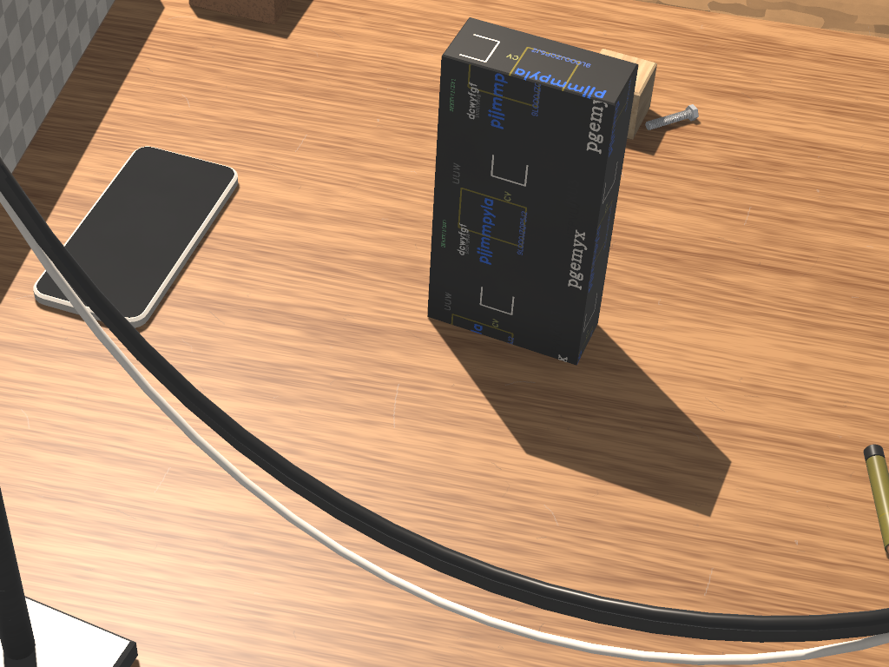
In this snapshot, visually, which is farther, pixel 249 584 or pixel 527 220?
pixel 527 220

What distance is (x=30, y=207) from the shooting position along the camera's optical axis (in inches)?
22.23

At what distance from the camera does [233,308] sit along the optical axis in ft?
3.184

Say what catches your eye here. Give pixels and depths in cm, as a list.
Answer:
- phone [143,230]: 100.2 cm
- box [526,186]: 87.6 cm

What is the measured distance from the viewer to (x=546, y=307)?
3.048ft

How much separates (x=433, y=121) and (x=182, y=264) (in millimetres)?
210

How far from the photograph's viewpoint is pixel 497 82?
838mm

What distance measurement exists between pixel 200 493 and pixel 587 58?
0.300m

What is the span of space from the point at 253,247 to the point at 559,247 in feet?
0.687

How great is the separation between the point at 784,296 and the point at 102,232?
0.408 metres

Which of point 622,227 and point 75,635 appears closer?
point 75,635

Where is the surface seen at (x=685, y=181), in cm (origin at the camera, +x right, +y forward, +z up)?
(15.4, 107.0, 9.7)

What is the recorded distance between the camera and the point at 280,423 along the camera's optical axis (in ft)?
2.987

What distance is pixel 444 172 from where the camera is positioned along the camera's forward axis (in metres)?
0.892

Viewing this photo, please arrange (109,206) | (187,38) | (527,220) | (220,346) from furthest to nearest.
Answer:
(187,38)
(109,206)
(220,346)
(527,220)

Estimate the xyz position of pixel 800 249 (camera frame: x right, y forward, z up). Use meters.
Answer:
(0.218, 1.029, 0.051)

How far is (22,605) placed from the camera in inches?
29.83

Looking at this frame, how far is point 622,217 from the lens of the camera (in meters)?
1.042
